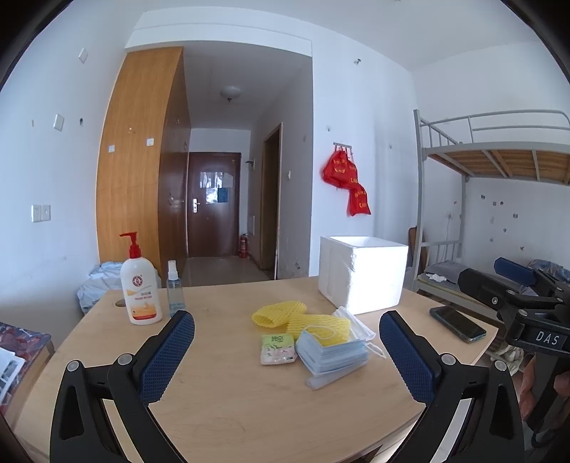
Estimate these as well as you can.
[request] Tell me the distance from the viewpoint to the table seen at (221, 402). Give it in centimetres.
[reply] 21.9 cm.
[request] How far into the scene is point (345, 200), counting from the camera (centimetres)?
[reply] 191.8 cm.
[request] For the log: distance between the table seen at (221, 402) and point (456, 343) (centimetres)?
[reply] 43.7 cm.
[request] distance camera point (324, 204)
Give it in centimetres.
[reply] 184.5 cm.
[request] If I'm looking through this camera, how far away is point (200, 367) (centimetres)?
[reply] 28.4 cm.
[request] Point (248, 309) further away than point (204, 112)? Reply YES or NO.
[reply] NO.
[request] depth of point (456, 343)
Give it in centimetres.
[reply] 31.4 cm.
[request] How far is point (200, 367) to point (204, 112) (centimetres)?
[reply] 370.7 cm.
